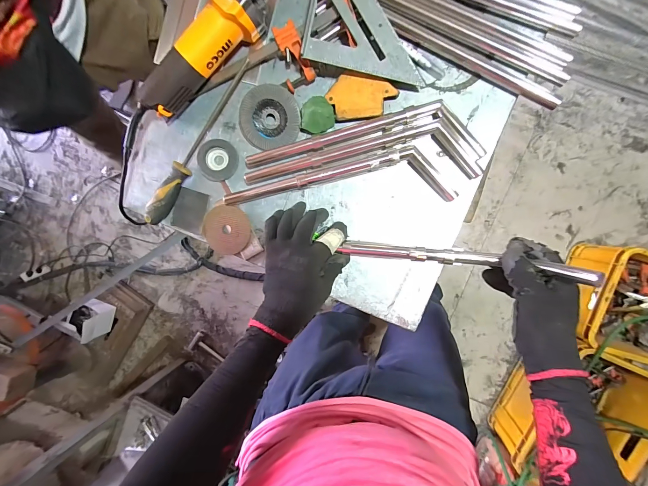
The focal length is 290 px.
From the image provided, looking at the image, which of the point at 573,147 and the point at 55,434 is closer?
the point at 573,147

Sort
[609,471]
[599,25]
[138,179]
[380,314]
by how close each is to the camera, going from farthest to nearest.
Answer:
[599,25] → [138,179] → [380,314] → [609,471]

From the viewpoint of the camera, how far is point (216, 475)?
0.337 m

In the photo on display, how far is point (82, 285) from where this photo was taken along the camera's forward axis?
162.9cm

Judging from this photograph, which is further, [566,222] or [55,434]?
[55,434]

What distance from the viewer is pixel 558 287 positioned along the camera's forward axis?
36.5 centimetres

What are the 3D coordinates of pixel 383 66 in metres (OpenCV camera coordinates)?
(0.084, -0.249, 0.411)

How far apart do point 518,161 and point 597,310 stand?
2.087 ft

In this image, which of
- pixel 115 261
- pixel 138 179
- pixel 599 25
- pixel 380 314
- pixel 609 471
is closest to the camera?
pixel 609 471

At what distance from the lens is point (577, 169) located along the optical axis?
1.218 meters

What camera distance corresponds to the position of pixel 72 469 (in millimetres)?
1505

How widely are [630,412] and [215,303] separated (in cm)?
181.2

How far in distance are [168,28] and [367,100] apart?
355 mm

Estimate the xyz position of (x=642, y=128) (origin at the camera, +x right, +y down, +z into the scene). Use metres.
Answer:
(1.290, -0.465, 1.181)

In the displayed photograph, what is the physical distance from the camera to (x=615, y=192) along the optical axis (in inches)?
47.46

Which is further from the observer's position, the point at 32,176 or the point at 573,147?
the point at 32,176

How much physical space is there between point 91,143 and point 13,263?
1.250 meters

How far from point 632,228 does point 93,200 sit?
2.503 meters

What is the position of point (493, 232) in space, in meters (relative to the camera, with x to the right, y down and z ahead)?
(0.743, -0.046, 1.280)

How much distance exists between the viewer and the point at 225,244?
489 millimetres

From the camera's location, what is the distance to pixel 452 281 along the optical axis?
1.299 metres

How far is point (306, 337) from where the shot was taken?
0.719 metres

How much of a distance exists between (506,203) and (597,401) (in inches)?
35.75
